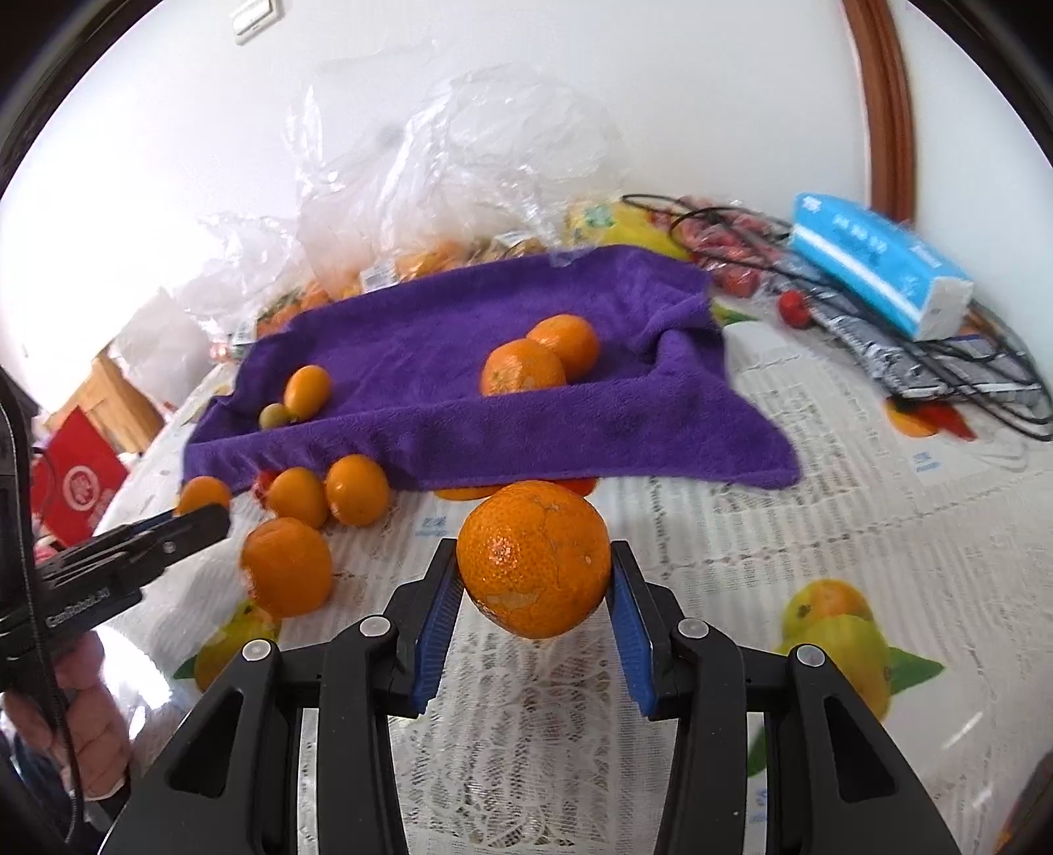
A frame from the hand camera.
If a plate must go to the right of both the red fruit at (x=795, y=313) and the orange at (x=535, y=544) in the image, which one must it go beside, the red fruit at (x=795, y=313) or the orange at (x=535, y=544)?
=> the red fruit
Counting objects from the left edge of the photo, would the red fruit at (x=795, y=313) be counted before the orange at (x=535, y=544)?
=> no
